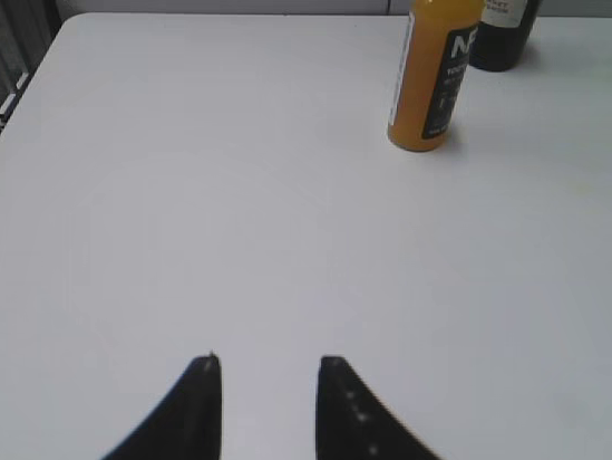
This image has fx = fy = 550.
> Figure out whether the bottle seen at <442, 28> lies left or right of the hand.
right
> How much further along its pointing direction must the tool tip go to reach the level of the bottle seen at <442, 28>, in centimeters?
30.6
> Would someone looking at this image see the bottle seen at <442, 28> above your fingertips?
yes
